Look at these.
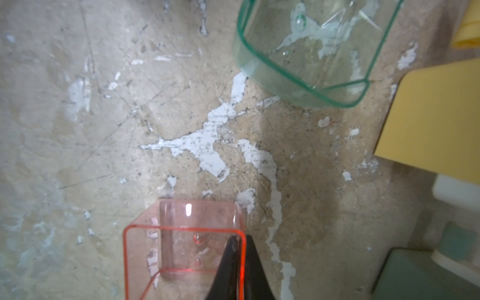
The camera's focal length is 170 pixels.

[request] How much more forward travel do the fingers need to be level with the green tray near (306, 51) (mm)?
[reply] 41
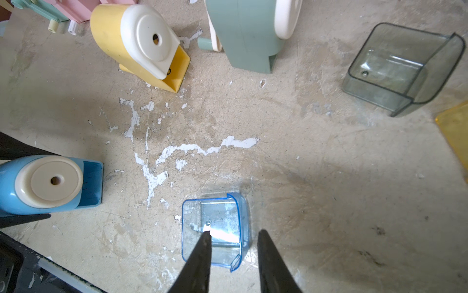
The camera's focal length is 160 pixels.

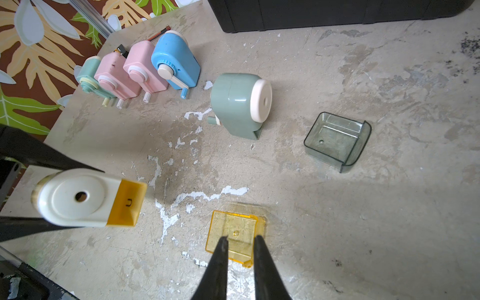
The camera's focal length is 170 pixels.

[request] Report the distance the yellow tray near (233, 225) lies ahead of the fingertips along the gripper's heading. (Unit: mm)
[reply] 96
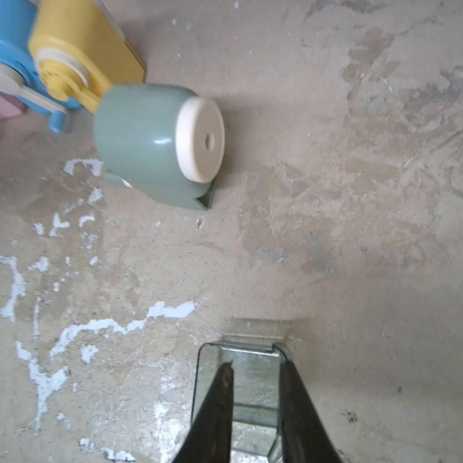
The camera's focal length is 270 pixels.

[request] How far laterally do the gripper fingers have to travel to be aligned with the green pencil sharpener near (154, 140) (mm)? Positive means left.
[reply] 57
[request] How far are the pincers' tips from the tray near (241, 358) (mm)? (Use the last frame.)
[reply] 98
